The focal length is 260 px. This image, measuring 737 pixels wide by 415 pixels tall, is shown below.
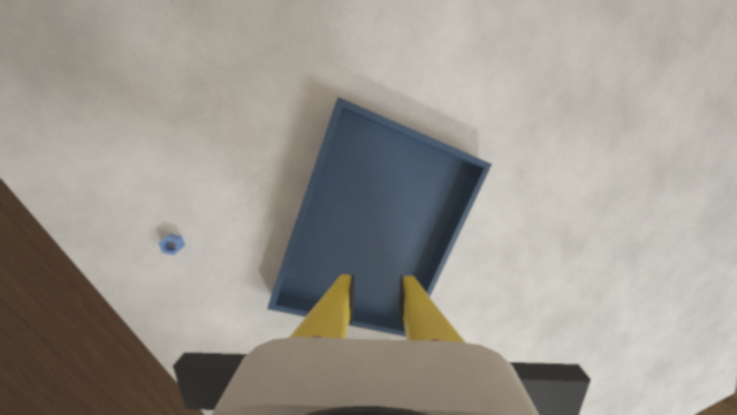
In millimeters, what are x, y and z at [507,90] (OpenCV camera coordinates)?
(110, -93, 207)

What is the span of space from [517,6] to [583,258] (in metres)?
0.242

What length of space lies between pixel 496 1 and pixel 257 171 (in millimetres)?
212

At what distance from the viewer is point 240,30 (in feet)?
0.542

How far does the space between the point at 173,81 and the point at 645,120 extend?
384 mm

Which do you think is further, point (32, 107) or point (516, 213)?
point (516, 213)

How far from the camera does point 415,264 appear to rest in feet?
0.756

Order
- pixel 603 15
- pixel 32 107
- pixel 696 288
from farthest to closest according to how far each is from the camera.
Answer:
pixel 696 288, pixel 603 15, pixel 32 107

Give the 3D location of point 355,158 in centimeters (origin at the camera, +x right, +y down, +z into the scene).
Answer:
(-1.0, -3.7, 19.7)

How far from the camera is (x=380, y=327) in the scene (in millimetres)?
223

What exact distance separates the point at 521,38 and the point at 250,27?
0.637 feet

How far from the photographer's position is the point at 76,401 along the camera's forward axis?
1157mm

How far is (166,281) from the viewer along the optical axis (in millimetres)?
198

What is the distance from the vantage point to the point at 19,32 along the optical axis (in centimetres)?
14.7

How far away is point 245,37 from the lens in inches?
6.56

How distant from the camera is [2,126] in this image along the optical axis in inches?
6.15

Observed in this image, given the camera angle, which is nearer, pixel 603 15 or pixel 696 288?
pixel 603 15
